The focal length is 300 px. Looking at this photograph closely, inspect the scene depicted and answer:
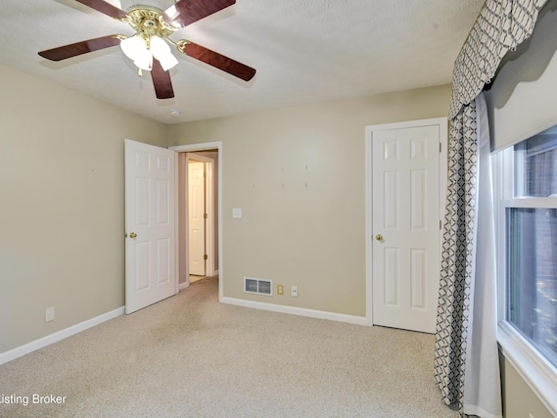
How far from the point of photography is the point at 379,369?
2.24 m

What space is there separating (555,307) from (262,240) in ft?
8.31

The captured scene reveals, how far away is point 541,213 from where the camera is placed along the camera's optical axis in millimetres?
1477

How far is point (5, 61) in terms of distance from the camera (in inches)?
84.8

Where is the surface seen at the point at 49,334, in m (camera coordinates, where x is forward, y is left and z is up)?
(2.55, 2.02, -1.10)

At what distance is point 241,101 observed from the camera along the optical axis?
10.2 feet

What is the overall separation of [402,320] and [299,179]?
175 centimetres

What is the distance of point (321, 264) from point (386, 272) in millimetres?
648

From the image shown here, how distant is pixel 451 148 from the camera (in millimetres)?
1990

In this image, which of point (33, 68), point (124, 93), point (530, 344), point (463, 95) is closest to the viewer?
point (530, 344)

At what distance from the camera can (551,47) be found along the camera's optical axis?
1.21m

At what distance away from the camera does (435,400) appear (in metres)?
1.90

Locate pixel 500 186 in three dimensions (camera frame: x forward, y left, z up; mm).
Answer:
(1833, -1338, 136)

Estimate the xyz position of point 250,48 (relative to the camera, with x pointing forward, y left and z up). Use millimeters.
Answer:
(2051, 199, 1114)

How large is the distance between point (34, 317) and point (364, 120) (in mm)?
3485

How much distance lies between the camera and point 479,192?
5.88 ft

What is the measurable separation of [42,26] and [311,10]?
5.29ft

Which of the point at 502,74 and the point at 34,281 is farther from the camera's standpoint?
the point at 34,281

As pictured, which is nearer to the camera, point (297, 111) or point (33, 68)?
point (33, 68)

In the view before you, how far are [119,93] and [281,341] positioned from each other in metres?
2.78

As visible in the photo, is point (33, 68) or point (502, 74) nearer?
point (502, 74)

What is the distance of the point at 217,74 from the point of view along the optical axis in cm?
243

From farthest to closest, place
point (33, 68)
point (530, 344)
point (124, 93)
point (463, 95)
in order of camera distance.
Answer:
point (124, 93) → point (33, 68) → point (463, 95) → point (530, 344)
